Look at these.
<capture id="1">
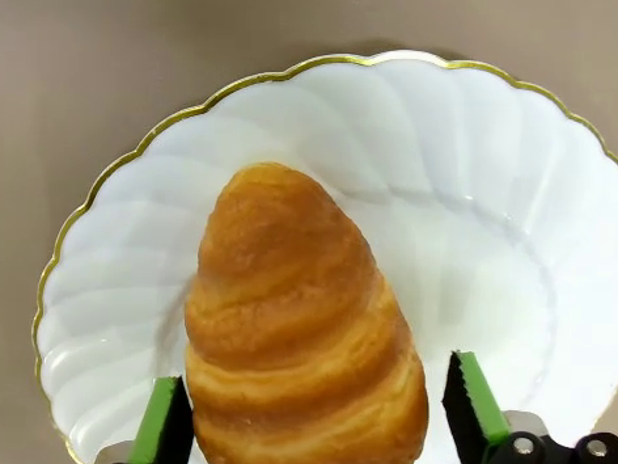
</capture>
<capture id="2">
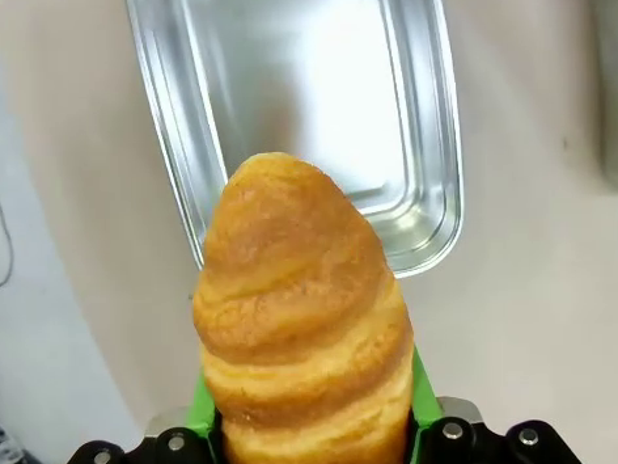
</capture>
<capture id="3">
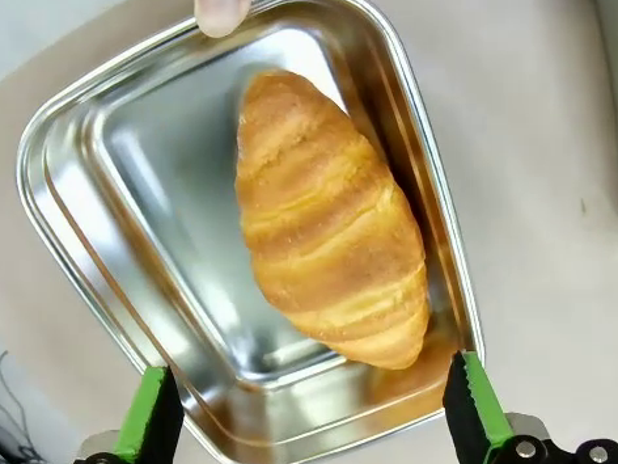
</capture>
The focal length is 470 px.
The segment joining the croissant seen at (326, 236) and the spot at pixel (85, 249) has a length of 8.5 cm.
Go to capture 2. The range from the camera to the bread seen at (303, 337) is 9.8 cm.
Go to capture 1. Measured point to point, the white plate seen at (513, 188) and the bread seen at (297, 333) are 7.6 cm apart.
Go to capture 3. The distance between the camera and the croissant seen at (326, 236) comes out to 16.6 cm.
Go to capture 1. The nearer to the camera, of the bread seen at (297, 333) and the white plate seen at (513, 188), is the bread.
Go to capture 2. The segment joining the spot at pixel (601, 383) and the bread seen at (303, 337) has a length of 36.0 cm.
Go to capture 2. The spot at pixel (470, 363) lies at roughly 31.6 cm from the camera.
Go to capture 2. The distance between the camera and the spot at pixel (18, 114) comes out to 23.9 cm.
